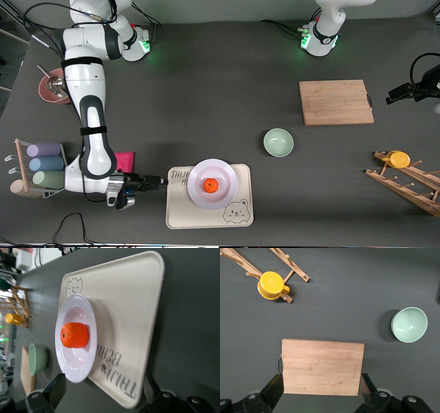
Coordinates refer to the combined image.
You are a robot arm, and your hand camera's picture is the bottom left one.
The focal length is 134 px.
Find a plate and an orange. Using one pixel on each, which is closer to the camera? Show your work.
Plate: at (77, 363), depth ~ 34.5 cm
Orange: at (75, 335), depth ~ 30.4 cm
Comparison: 30.4 < 34.5
Closer to the camera: orange
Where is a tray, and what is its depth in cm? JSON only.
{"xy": [130, 310], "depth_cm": 24.4}
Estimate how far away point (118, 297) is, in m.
0.269
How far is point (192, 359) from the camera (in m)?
0.168
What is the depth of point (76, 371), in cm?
32.7
